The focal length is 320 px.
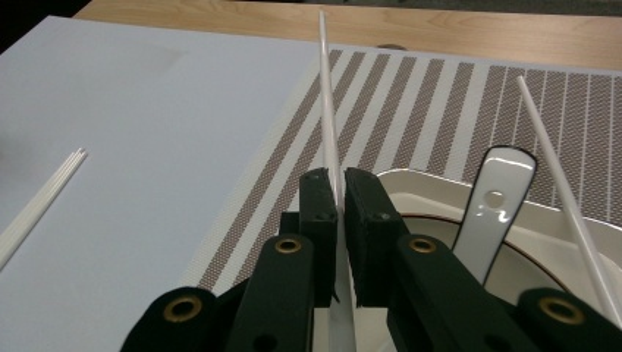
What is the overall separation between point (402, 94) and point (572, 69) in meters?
0.119

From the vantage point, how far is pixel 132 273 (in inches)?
8.81

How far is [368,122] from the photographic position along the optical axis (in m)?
0.245

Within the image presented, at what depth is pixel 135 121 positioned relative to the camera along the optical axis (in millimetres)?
315

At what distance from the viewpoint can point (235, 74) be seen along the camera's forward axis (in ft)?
1.035

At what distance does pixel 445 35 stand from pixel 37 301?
1.337ft

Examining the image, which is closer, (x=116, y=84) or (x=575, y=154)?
(x=575, y=154)

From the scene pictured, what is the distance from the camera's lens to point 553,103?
217 millimetres

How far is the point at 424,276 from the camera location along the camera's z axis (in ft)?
0.203

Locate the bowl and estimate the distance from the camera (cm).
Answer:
(432, 192), 19.4 cm

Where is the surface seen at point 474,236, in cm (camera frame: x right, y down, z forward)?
(6.0, 2.2, 11.5)

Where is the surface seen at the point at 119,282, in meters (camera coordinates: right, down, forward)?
(-0.134, 0.074, 0.223)

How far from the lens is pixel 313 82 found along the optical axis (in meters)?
0.282

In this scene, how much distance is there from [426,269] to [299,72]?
0.259 meters

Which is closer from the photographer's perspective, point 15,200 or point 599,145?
point 599,145

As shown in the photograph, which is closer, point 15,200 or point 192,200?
point 192,200

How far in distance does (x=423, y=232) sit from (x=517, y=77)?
181mm

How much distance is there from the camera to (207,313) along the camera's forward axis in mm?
55
